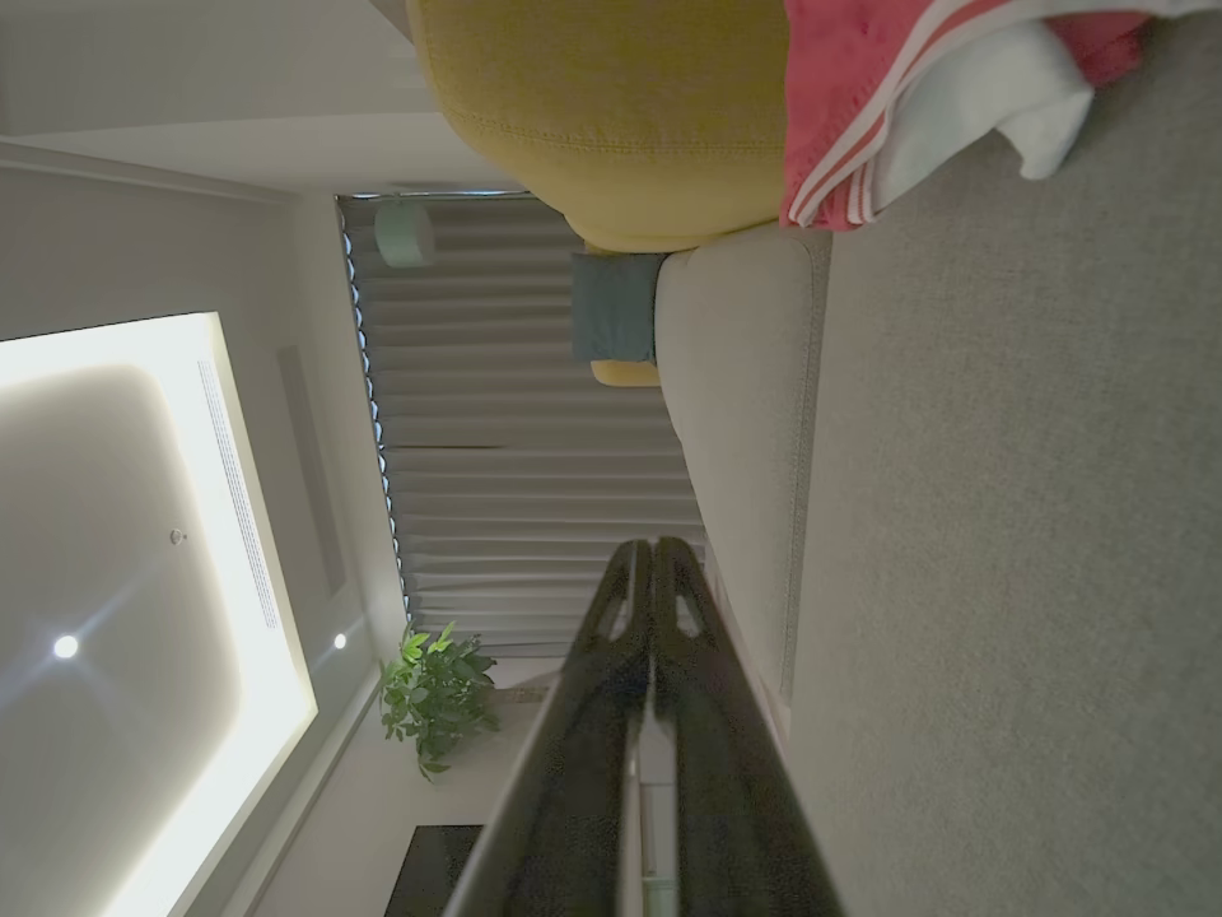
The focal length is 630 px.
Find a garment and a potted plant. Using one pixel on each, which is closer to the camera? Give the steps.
Garment: at (870, 46), depth ≈ 17.5 cm
Potted plant: at (434, 689), depth ≈ 363.7 cm
Comparison: 17.5 < 363.7
Closer to the camera: garment
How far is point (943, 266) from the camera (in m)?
0.226
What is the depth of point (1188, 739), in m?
0.133
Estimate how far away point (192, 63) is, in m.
1.570
